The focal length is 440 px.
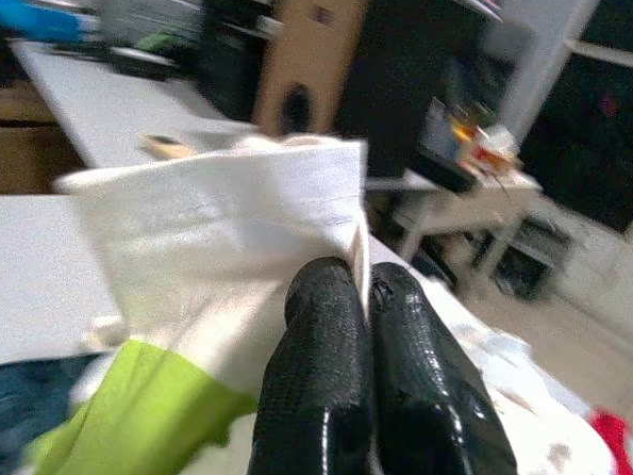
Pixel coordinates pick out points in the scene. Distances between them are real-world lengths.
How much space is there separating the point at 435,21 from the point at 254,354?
880 mm

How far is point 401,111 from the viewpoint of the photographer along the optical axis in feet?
2.861

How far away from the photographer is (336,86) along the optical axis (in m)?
0.819

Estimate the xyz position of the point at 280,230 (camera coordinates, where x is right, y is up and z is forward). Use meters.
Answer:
(-0.008, 0.001, 0.096)

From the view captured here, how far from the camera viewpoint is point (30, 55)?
0.950 metres

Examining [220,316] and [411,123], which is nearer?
[220,316]

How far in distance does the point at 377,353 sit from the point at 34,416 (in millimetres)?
235

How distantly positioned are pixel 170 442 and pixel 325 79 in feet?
2.695

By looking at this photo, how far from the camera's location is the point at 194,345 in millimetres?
104

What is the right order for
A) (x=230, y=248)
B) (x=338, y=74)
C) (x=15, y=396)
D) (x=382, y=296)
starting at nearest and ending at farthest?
(x=382, y=296), (x=230, y=248), (x=15, y=396), (x=338, y=74)

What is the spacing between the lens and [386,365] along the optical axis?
64mm

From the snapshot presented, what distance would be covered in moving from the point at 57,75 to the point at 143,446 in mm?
988

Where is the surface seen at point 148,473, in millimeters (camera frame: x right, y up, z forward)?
(-38, -53, 97)

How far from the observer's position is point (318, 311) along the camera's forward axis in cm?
6.8

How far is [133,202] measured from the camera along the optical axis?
0.095 m

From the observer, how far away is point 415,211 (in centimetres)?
109.2

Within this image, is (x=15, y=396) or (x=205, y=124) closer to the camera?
(x=15, y=396)

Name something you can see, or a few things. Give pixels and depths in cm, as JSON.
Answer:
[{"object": "white garment", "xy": [220, 244], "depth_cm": 10.0}]
